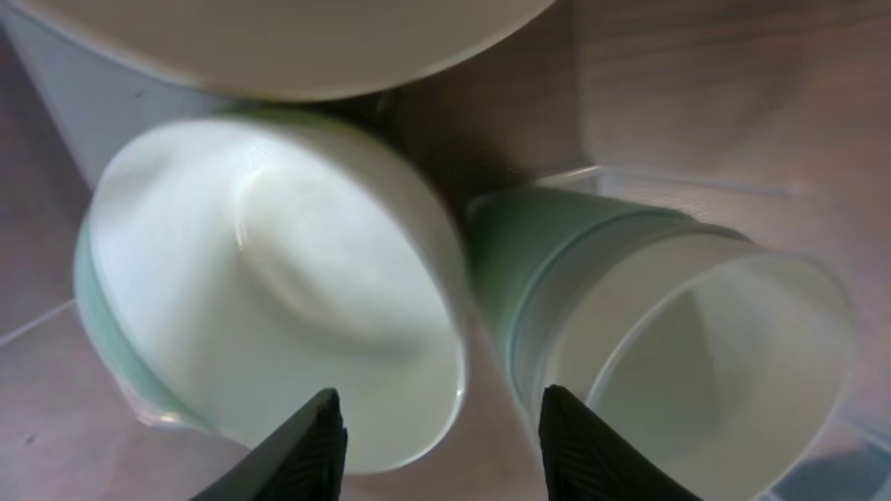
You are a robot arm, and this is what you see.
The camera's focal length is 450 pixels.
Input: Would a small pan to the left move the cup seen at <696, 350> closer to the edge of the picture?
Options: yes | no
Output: yes
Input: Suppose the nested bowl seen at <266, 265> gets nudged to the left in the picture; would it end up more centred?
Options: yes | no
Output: no
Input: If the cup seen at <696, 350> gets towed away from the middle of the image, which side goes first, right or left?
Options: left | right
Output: right
